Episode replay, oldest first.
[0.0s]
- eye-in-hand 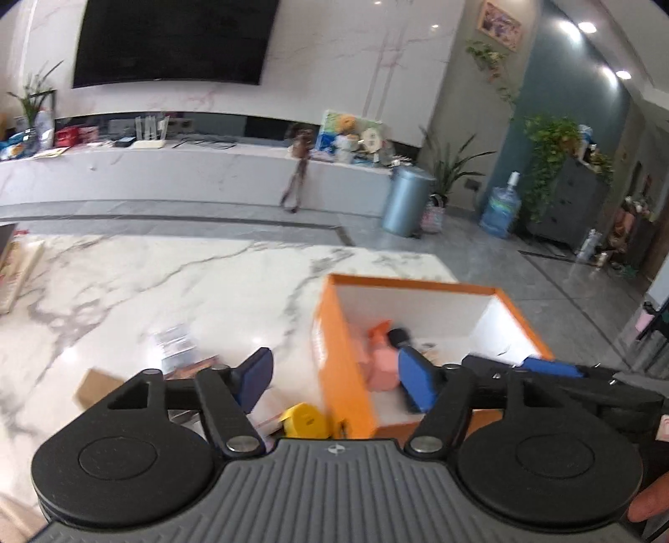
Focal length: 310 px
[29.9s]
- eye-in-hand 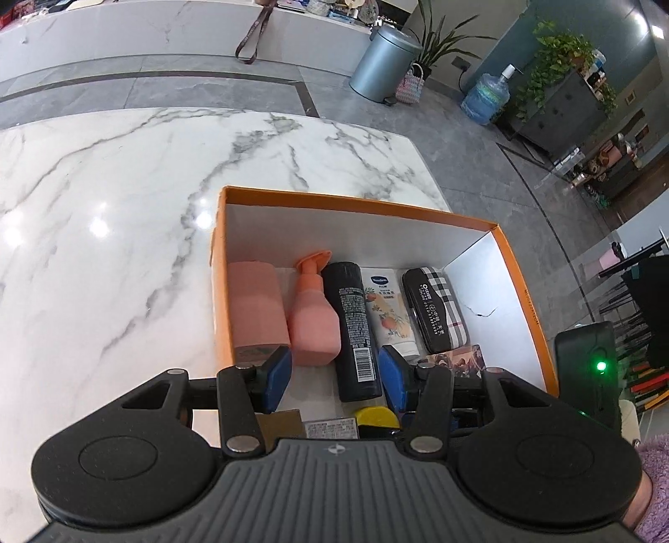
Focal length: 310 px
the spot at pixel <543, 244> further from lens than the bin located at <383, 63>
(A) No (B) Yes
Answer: B
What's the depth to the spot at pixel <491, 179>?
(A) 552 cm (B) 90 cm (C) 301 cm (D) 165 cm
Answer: D
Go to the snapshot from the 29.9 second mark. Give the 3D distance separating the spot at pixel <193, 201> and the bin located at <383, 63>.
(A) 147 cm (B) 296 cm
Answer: A
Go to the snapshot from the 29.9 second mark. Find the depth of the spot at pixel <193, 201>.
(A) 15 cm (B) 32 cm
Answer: B
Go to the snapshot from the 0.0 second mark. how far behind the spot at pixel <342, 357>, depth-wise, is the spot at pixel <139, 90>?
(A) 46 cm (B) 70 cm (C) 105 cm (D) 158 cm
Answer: C
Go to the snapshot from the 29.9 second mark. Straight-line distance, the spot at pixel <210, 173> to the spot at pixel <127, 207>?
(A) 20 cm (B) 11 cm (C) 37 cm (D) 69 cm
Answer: B
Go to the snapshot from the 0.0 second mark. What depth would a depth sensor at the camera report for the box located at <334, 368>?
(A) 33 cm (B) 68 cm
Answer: A
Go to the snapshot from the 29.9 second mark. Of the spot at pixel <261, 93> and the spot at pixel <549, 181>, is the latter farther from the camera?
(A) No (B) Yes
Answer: B
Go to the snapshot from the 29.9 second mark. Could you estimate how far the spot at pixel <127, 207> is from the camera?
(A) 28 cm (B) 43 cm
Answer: A
